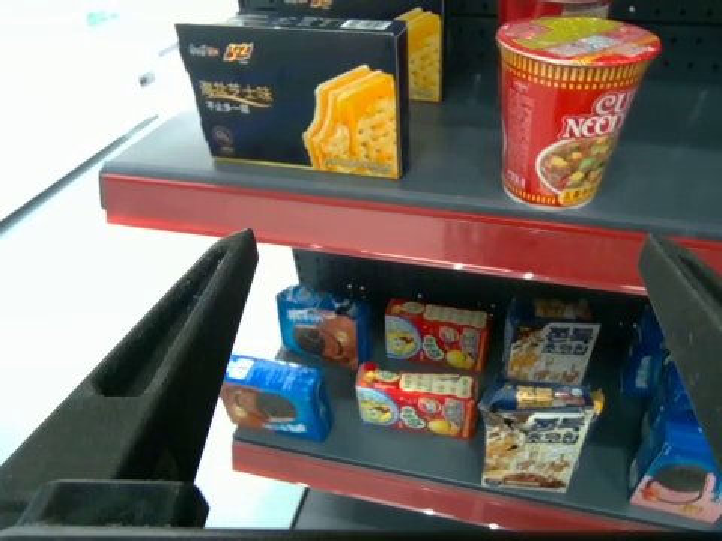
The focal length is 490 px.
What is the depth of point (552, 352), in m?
0.608
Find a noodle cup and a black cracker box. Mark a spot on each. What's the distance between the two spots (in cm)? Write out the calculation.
Noodle cup: pixel (578, 59), depth ≈ 24.6 cm
Black cracker box: pixel (300, 80), depth ≈ 30.5 cm
Gap in the image plane ≈ 15.3 cm
Depth gap = 30.5 - 24.6 = 5.9 cm
Straight-line distance = sqrt(gap in the image plane^2 + depth gap^2) = sqrt(15.3^2 + 5.9^2) = 16.4 cm
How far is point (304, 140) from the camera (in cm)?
32.7
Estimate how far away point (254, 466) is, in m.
0.602
